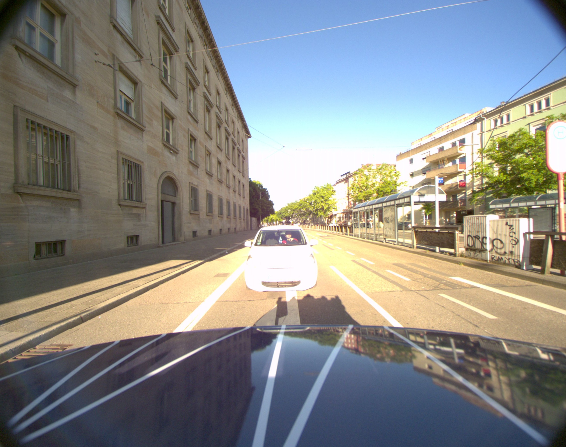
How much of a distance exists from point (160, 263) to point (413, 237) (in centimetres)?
1127

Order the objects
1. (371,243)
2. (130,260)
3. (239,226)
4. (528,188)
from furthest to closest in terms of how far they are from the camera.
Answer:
1. (239,226)
2. (528,188)
3. (371,243)
4. (130,260)

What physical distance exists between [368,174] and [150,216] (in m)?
45.4

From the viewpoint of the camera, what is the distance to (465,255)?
22.3 feet

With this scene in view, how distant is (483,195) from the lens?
76.0 ft

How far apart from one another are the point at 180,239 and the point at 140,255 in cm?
437

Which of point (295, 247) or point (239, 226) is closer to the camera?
point (295, 247)

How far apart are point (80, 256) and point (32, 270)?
138 cm

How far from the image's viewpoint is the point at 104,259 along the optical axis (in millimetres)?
8145

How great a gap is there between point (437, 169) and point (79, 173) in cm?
4244

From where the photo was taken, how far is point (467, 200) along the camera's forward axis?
30.1 metres

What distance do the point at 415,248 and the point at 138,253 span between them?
14201 millimetres

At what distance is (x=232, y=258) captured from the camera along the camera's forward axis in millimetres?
9917

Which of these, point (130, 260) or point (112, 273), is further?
point (130, 260)

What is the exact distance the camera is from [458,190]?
3127cm

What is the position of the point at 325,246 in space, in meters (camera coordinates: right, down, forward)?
(2.76, 1.40, 13.28)

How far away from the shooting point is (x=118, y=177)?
8887 mm

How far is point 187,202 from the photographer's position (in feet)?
49.7

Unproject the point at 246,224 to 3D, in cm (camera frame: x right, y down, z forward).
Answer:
(-713, -23, 3791)

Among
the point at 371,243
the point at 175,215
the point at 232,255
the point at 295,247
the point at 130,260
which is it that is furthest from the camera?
the point at 175,215

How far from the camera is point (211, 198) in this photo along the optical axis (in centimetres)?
1987

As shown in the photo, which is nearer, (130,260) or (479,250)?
(479,250)

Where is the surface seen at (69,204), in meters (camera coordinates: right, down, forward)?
(-7.45, -0.72, 6.89)
